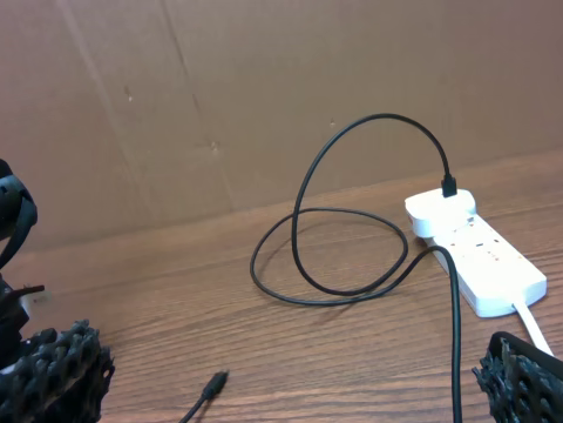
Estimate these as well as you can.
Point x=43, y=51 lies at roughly 0.568 metres from the camera.
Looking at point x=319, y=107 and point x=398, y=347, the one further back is point x=319, y=107.
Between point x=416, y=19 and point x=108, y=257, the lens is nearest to point x=416, y=19.
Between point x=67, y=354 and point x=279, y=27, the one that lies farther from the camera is point x=279, y=27.
